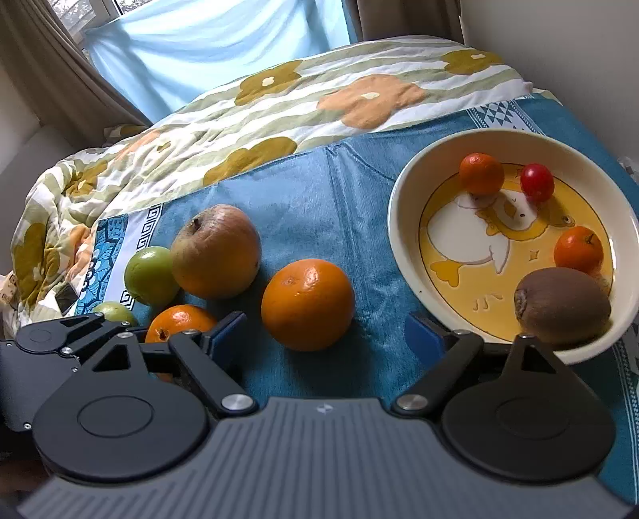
If the camera pans steadily, which direction, left or right, makes the bowl at (462, 251) drop out of view soonest?
A) right
B) left
B) left
Which would take less wrapping paper to cover completely, the red tomato at (538, 183) or the small orange fruit at (309, 298)?
A) the red tomato
B) the small orange fruit
A) the red tomato
